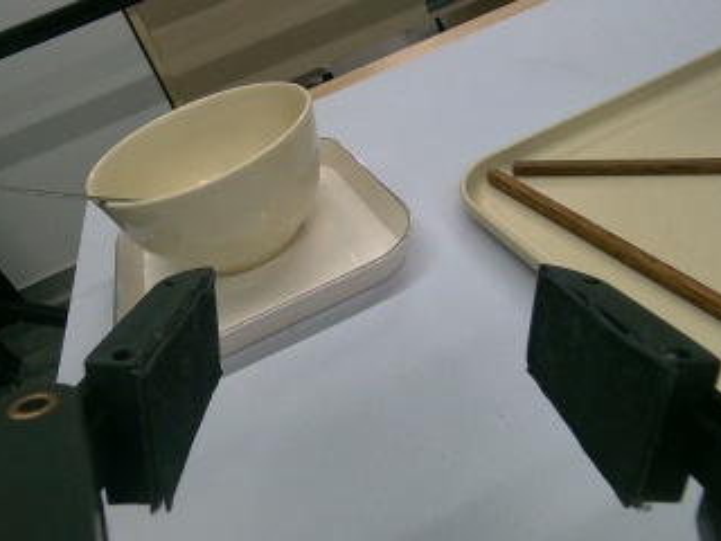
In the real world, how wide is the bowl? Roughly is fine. 10 cm
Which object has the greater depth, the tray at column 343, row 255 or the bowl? the bowl
